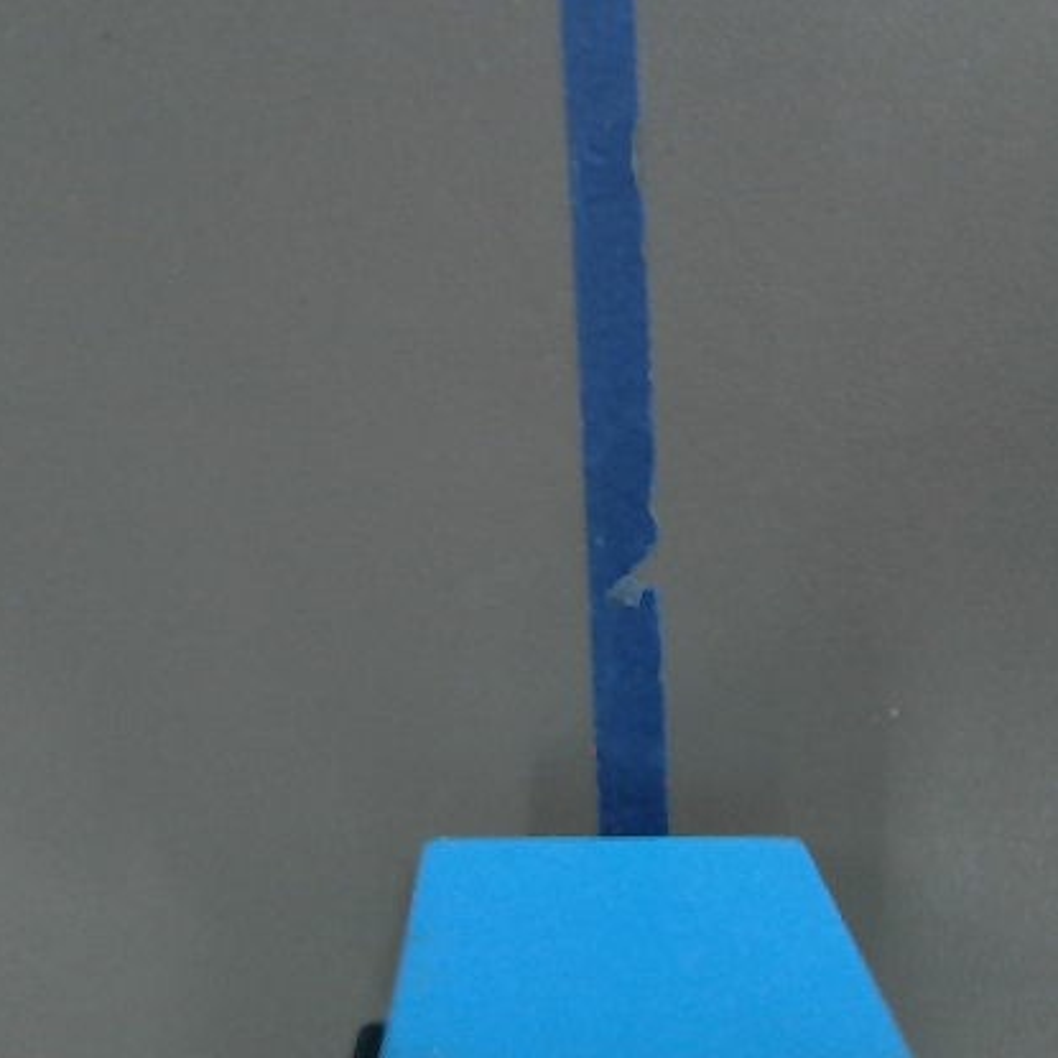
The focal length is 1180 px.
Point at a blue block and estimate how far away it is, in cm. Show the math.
Location: (551, 944)
Opposite edges: (406, 948), (855, 948)
Size in the image = 855 - 406 = 449 px
Real size: about 4.8 cm
Depth = focal length * real size / size in the image = 1180 * 4.8 / 449 = 12.6 cm
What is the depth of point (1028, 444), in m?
0.159
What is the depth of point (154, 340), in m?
0.170
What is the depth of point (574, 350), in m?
0.164
